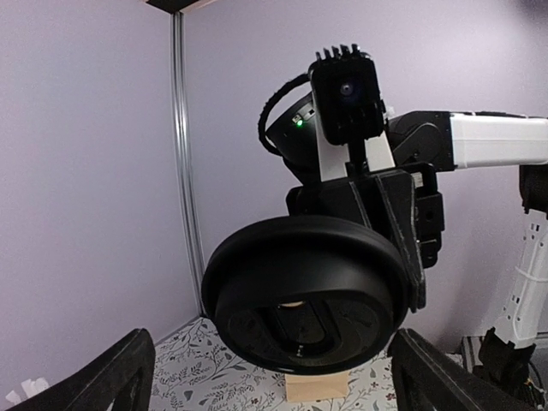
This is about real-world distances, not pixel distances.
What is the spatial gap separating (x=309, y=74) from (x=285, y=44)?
0.581 m

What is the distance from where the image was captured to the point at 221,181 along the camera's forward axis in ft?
2.543

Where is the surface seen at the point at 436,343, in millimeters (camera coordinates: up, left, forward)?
(-341, -394, 566)

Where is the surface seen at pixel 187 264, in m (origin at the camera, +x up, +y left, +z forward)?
(-0.185, 0.247, 0.826)

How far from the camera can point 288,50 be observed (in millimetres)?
636

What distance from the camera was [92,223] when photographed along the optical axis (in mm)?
558

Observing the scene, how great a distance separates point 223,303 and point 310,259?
0.036m

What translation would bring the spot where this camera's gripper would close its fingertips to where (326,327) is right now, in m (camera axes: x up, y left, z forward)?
(0.006, -0.020, 0.004)

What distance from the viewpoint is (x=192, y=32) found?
75.5 centimetres

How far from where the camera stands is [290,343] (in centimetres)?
10.4

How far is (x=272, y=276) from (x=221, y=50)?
2.546 feet

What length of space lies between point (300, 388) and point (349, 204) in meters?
0.439

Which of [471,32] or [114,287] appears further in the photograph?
[114,287]

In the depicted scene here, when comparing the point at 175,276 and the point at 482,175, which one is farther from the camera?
the point at 175,276

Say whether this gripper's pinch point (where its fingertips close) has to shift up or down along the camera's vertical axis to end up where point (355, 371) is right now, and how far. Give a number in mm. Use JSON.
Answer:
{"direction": "down", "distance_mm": 294}

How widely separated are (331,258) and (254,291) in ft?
0.089

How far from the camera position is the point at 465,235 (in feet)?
1.691

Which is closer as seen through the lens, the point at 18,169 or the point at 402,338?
the point at 402,338

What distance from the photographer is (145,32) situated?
26.56 inches

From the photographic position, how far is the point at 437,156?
0.231m

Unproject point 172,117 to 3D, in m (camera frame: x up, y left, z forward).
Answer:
(0.241, 0.285, 0.785)

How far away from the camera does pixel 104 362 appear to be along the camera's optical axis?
0.216ft

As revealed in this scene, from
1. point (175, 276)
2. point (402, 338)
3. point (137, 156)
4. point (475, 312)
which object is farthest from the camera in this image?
point (175, 276)

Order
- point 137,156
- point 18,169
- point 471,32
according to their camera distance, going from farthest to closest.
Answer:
point 137,156 > point 471,32 > point 18,169

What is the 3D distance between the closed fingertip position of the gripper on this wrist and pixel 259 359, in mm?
21

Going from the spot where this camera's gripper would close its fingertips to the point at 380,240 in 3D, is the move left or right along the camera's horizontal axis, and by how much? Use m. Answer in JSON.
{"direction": "right", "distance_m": 0.037}

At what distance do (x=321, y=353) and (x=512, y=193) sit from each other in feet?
1.958
